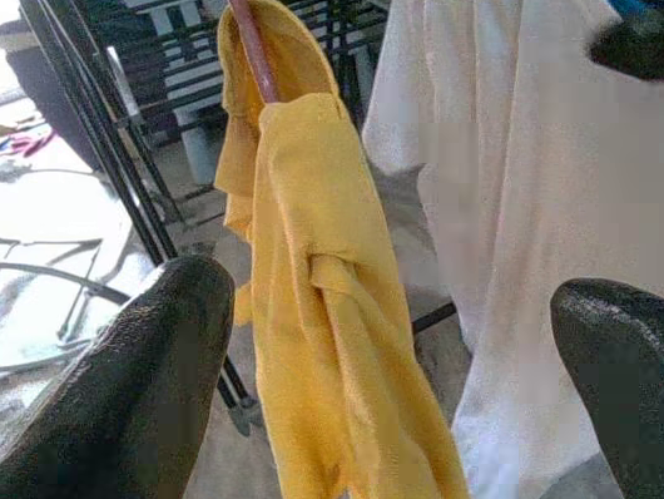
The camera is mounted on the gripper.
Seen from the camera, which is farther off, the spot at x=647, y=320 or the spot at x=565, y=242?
the spot at x=565, y=242

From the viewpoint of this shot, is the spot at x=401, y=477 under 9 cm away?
nope

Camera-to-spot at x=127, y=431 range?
6.1 cm

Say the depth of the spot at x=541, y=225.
37.1 cm

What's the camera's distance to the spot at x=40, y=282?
126.1 cm

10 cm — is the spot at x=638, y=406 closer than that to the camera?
yep

